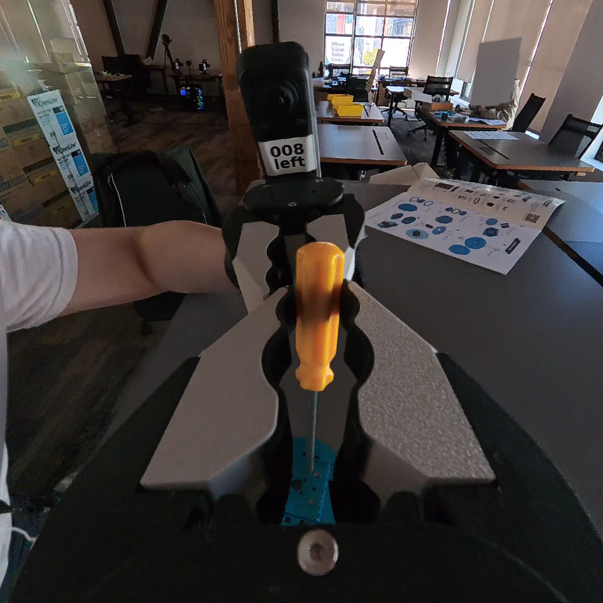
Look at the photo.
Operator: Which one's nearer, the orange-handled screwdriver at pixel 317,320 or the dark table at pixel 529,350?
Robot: It's the orange-handled screwdriver.
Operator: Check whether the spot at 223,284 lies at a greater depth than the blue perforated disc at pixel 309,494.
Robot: yes
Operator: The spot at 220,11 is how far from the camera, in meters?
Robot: The depth is 3.045 m.
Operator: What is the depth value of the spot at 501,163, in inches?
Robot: Approximately 97.5 in.
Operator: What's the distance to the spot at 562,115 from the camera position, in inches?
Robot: Roughly 174.3 in.
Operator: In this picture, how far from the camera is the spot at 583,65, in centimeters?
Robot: Depth: 413.7 cm.
